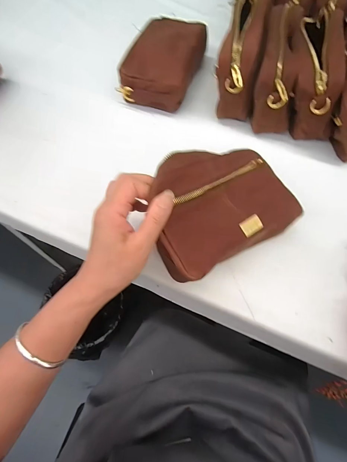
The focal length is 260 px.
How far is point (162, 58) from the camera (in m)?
0.43
